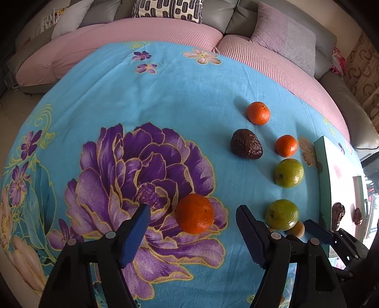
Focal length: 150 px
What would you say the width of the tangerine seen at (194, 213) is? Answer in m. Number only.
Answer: 0.033
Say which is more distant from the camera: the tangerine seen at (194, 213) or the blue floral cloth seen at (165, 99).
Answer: blue floral cloth
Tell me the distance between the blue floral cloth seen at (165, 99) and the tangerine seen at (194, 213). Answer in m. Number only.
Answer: 0.155
